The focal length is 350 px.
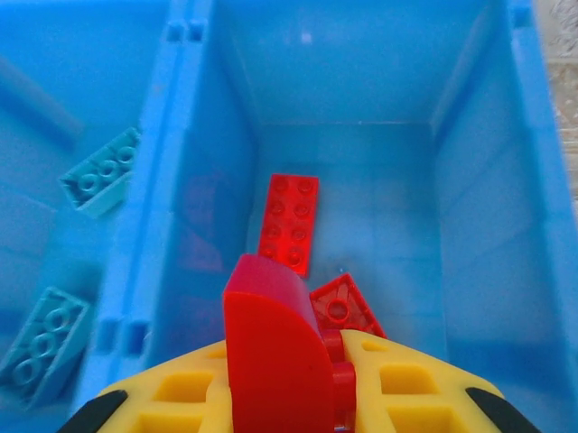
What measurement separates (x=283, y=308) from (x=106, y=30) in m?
0.206

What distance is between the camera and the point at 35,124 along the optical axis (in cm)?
24.6

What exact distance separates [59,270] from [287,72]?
8.25 inches

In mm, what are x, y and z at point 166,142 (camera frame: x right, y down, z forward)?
(-50, -31, 144)

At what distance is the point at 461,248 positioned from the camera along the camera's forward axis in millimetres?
190

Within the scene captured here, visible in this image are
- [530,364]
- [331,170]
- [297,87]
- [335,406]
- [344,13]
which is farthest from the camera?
[331,170]

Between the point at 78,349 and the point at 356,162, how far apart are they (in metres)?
0.217

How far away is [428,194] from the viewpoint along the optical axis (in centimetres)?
23.5

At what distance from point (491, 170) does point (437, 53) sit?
79 millimetres

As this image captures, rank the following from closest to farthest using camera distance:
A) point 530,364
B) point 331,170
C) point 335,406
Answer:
point 335,406, point 530,364, point 331,170

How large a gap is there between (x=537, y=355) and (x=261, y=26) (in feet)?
0.624

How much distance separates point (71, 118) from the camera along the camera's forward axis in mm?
272

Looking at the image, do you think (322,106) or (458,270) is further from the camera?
(322,106)

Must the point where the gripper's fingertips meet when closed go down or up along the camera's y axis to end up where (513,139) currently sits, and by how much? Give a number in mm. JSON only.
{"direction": "up", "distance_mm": 67}

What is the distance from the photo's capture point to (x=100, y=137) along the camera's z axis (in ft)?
0.919

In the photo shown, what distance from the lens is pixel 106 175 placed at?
0.244 m

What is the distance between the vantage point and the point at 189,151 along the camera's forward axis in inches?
5.81

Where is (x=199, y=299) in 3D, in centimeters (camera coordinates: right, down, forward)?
(-4.1, 3.8, 16.0)

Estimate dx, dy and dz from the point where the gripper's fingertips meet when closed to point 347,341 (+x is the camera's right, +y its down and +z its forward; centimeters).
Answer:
(1.2, -0.6, -1.0)

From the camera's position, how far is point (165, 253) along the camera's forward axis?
0.421 ft

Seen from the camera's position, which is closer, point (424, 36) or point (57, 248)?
point (424, 36)

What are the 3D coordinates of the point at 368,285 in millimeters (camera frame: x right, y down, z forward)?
(49, 43, 221)

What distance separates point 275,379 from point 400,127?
0.229 meters

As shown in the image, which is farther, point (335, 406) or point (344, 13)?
point (344, 13)

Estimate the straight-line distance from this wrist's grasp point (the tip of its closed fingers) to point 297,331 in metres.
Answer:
0.038

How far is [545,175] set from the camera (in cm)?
12.2

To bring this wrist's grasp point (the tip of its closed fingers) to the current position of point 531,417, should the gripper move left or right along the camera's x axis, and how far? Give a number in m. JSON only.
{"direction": "right", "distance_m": 0.082}
